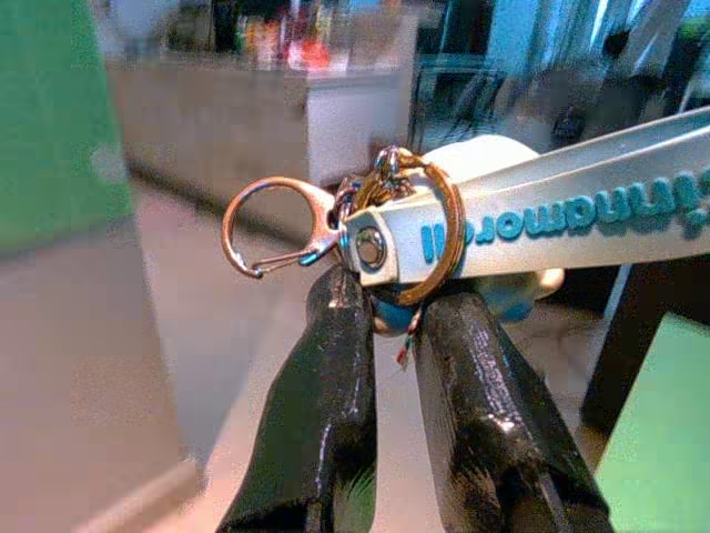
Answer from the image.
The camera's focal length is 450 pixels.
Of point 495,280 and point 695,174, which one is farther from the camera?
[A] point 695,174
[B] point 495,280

B

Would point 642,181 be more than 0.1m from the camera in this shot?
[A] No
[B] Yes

A

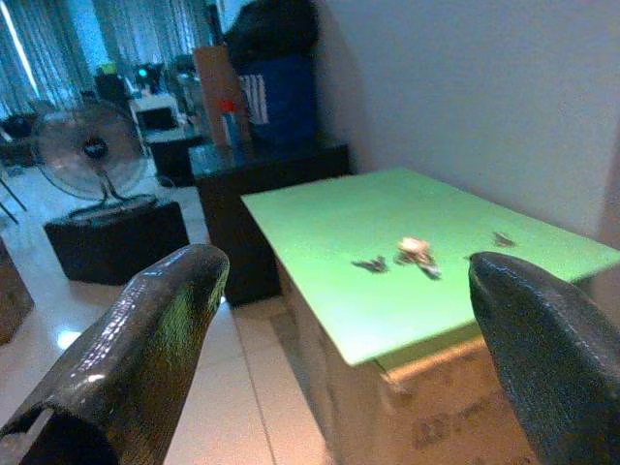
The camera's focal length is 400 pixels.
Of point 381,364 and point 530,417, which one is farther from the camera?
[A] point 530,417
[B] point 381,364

B

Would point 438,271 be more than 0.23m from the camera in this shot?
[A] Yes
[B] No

A

